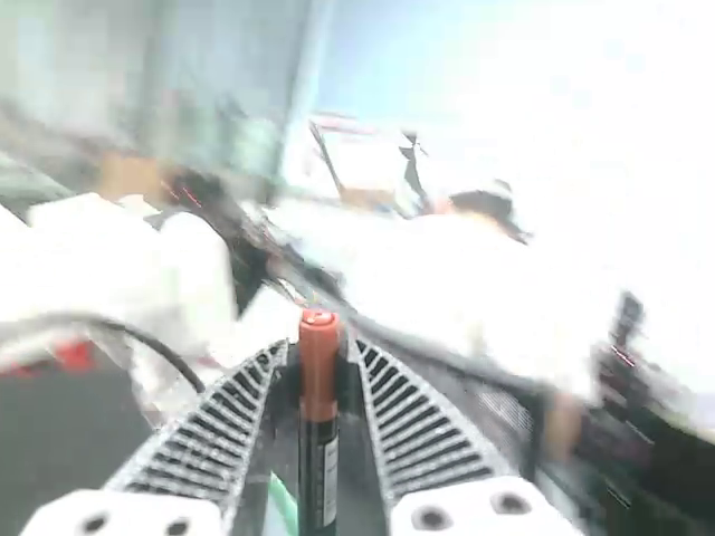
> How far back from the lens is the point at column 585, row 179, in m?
1.63 m.
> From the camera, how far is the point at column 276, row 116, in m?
2.54 m.
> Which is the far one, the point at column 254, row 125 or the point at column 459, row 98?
The point at column 254, row 125.
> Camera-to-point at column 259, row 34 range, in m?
2.45 m.
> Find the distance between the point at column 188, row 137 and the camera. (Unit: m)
2.32 m.
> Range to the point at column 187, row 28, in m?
2.25 m.
